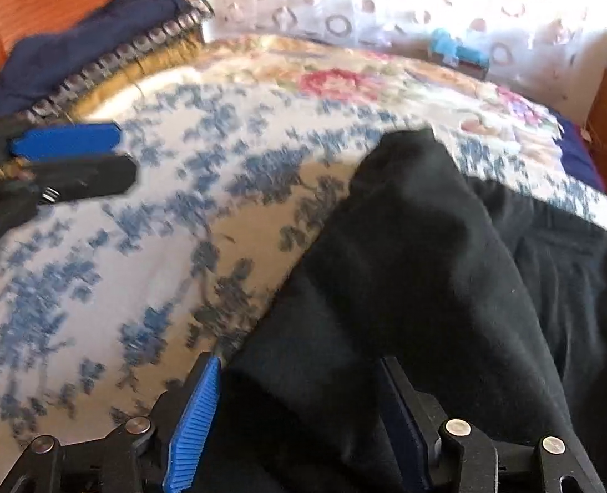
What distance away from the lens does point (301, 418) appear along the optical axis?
10.4 cm

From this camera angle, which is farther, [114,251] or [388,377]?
[114,251]

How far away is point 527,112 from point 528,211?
3.474ft

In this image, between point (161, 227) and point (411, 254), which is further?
point (161, 227)

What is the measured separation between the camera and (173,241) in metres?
0.188

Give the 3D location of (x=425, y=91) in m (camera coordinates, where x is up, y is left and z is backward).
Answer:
(0.491, -0.381, -0.952)

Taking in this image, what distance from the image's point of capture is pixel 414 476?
62mm

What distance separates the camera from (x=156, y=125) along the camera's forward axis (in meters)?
0.279

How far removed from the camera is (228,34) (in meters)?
1.860

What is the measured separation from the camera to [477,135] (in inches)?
31.42

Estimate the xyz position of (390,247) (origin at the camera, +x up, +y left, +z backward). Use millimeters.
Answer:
(0, -34, -133)

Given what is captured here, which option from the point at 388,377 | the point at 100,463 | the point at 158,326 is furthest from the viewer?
the point at 158,326

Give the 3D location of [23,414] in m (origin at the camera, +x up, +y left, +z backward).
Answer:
(-0.083, 0.144, -0.115)

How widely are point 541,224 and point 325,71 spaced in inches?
39.48

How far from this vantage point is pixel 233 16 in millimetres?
1761

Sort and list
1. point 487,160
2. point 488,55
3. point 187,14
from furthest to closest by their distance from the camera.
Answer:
1. point 488,55
2. point 187,14
3. point 487,160

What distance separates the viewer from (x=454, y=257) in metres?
0.118

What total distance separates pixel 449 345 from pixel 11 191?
6.39 inches

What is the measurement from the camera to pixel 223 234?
0.626ft

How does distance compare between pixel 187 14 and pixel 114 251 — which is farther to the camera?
pixel 187 14

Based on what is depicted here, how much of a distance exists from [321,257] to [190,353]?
0.074 meters

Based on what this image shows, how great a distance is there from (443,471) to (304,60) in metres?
1.236

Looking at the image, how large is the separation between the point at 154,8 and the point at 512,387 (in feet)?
1.321
